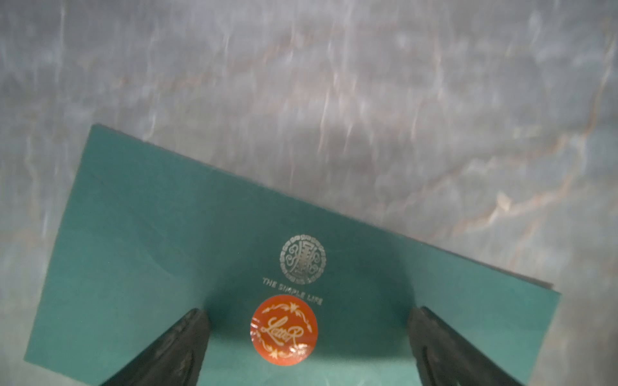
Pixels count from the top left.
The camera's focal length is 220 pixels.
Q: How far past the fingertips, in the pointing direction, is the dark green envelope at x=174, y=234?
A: Approx. 0.6 in
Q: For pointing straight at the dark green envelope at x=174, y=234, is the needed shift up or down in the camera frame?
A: Up
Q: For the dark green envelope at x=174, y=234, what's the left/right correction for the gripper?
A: Left 2.3 in
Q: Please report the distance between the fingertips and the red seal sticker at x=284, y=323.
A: Approx. 0.4 in
